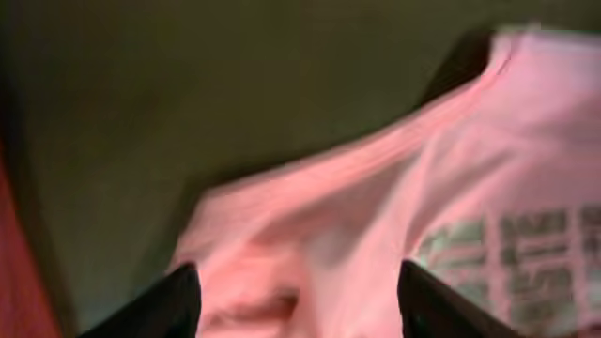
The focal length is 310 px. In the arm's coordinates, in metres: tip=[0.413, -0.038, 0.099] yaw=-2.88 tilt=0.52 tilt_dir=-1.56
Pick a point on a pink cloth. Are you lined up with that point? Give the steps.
Pink cloth: pixel (462, 192)
Where the gripper would land: (276, 228)
Offset right in the image ≈ 0.137 m
Offset up in the image ≈ 0.024 m
Image right, in the arm's axes = (cos(yaw), sin(yaw)) = (cos(-2.88), sin(-2.88)) = (-0.966, -0.259)
Image up, in the arm's axes = (-sin(yaw), cos(yaw)) = (0.259, -0.966)
Move = offset right × image right + offset up × image up = 0.137 × (-0.966, -0.259) + 0.024 × (0.259, -0.966) = (-0.126, -0.059) m
Goal = tip + move = (0.413, -0.038) + (-0.126, -0.059) = (0.287, -0.097) m
Length of the move = √((-0.126)² + (-0.059)²) = 0.139 m
Lined up (within 0.02 m)? 0.139 ≥ 0.02, so no
